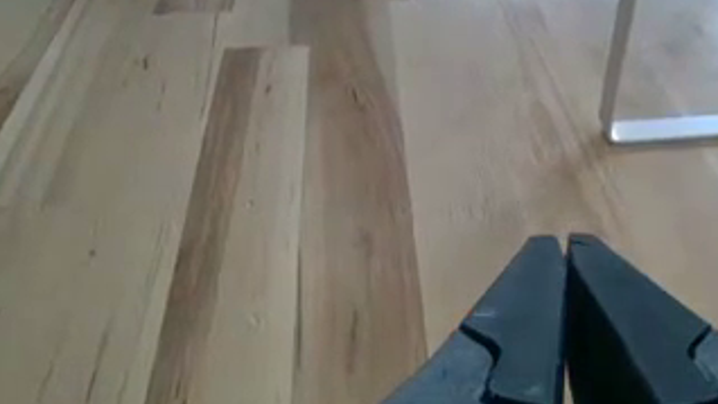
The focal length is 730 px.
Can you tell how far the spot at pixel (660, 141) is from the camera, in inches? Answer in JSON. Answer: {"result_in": 12.5}
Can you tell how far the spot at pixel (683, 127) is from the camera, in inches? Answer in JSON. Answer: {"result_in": 12.7}
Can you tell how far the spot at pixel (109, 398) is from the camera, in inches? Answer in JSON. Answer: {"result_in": 9.8}
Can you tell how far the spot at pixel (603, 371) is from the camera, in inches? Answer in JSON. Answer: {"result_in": 3.0}
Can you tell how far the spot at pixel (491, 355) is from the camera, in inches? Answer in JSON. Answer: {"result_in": 2.7}
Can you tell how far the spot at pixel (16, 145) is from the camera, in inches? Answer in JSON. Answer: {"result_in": 13.7}
